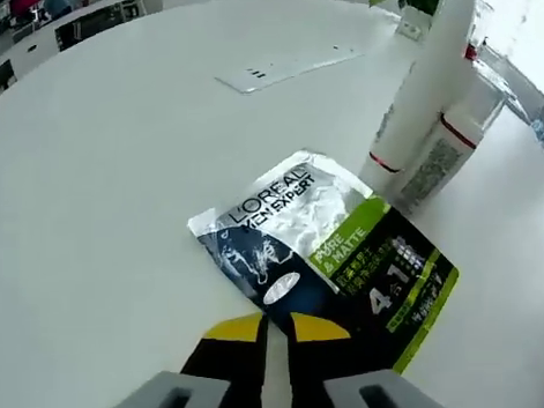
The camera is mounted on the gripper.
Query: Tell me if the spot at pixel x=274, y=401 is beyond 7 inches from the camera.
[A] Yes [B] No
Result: [B] No
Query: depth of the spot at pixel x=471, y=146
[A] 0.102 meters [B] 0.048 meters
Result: [A] 0.102 meters
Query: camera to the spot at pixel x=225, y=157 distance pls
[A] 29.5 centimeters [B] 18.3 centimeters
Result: [B] 18.3 centimeters
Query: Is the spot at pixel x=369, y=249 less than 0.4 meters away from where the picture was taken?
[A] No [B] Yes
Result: [B] Yes
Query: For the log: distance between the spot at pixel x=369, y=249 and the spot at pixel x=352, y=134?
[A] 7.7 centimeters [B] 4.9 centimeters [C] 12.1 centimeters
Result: [C] 12.1 centimeters
